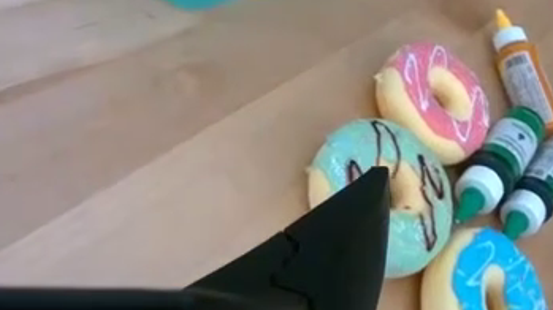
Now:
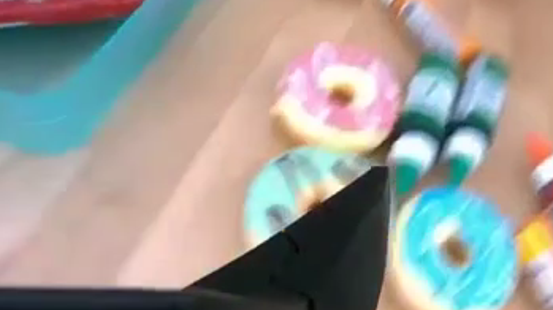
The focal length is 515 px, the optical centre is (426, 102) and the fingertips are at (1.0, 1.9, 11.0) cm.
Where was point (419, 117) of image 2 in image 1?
[498, 158]
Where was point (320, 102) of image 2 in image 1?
[423, 92]
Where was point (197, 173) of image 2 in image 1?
[286, 93]
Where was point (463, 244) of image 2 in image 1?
[500, 301]
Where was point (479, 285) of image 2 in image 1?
out of view
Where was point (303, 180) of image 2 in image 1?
[389, 154]
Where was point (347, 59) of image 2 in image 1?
[455, 71]
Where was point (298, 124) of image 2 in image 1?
[397, 100]
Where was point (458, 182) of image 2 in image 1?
[514, 237]
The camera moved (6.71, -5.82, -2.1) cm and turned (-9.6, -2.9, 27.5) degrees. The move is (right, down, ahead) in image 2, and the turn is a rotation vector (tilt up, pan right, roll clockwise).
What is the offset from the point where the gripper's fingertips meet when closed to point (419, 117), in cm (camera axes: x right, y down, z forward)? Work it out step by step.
In image 1: (498, 158)
Lens distortion: small
Without the rotation = (498, 158) rotated by (9.6, 2.9, -27.5) degrees = (521, 29)
Shift in x = 521 - 419 = 102 px
Pixels from centre = 521 - 426 = 95 px
Depth = (focal length * move right - pixels from centre * move ahead) / shift = (515 * 6.71 - 95 * (-2.1)) / 102 = (3455.65 - (-199.5)) / 102 = 3655.15 / 102 = 35.8 cm
Right of the camera = (x - centre x) * depth / focal length = (419 - 426) * 35.8 / 515 = -0.5 cm
Down from the camera = (y - centre y) * depth / focal length = (117 - 102) * 35.8 / 515 = 1.0 cm
From the fingertips = (right, down, depth) - fingertips = (-0.5, 1.0, 35.8) - (1.0, 1.9, 11.0) = (-1.5, -0.9, 24.8) cm
Would closing now pinch that exact spot? no
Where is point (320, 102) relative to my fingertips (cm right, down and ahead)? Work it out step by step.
In image 1: (423, 92)
Lens distortion: small
Without the rotation = (423, 92) rotated by (9.6, 2.9, -27.5) degrees = (423, 4)
Shift in x = 423 - 320 = 103 px
Pixels from centre = 423 - 426 = -3 px
Depth = (focal length * move right - pixels from centre * move ahead) / shift = (515 * 6.71 - (-3) * (-2.1)) / 103 = (3455.65 - 6.3) / 103 = 3449.35 / 103 = 33.5 cm
Right of the camera = (x - centre x) * depth / focal length = (320 - 426) * 33.5 / 515 = -6.9 cm
Down from the camera = (y - centre y) * depth / focal length = (102 - 102) * 33.5 / 515 = 0.0 cm
From the fingertips = (right, down, depth) - fingertips = (-6.9, 0.0, 33.5) - (1.0, 1.9, 11.0) = (-7.9, -1.9, 22.5) cm
Would closing now pinch that exact spot? no
